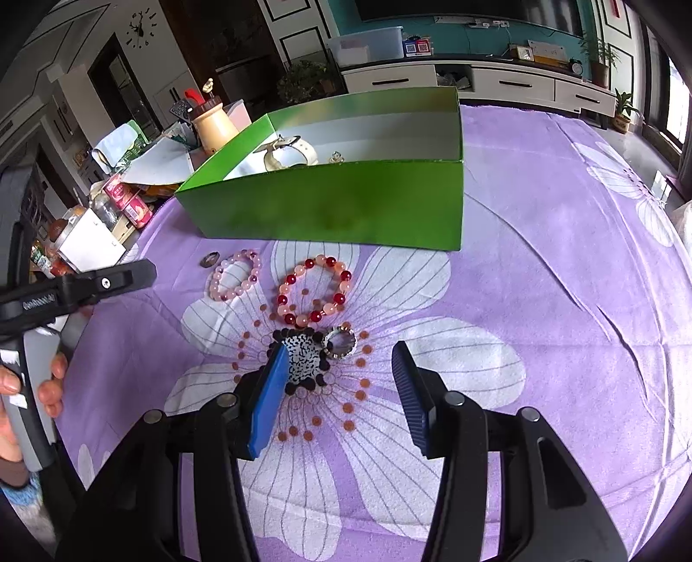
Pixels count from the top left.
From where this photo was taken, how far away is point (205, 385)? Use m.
0.168 m.
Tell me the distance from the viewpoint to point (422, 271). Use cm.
18.1 cm.
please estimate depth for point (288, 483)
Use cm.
11.6 cm.
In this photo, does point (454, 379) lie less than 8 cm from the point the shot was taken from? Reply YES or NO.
NO.
